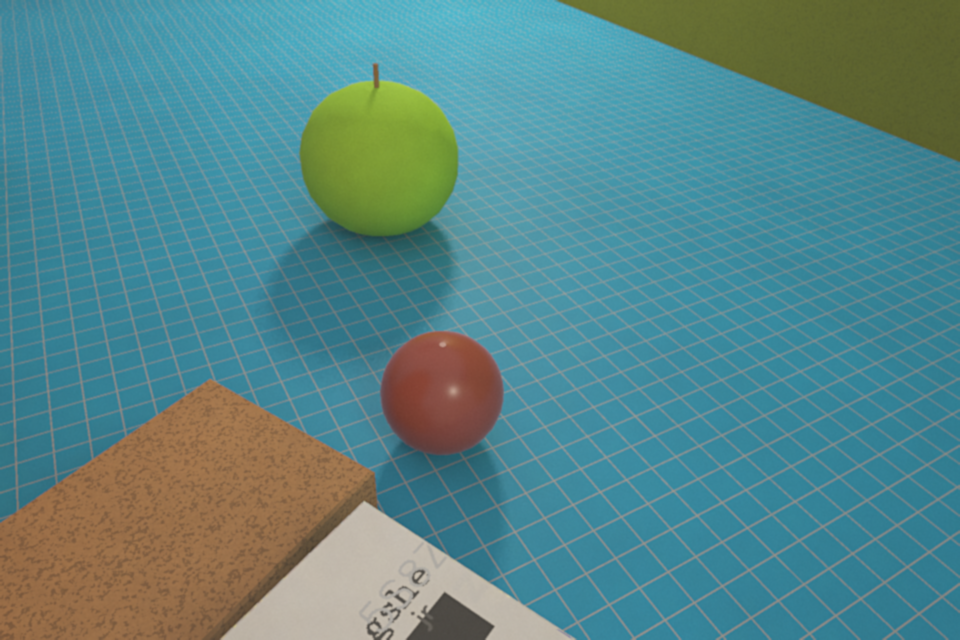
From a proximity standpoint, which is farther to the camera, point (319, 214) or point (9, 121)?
point (9, 121)

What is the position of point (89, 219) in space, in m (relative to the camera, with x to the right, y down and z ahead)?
(-0.193, -0.050, 0.337)

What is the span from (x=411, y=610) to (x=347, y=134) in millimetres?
218

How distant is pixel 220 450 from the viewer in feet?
0.588

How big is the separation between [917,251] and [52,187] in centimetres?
45.0

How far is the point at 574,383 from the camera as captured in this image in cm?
25.6

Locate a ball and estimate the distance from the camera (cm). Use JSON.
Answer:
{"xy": [442, 392], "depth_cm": 20.0}

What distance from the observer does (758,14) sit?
0.534 meters

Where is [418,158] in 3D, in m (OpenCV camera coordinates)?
(-0.027, -0.070, 0.294)

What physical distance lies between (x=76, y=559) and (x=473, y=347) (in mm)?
115

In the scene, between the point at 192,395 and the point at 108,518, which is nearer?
the point at 108,518

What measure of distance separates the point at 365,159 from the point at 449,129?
4.6 cm

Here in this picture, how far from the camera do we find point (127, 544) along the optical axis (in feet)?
0.512

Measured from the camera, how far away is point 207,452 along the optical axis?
17.9 centimetres

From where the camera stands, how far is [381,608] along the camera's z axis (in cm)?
11.9

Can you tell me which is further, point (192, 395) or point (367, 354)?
point (367, 354)

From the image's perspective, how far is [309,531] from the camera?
0.161 metres

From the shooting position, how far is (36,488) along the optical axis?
208 mm
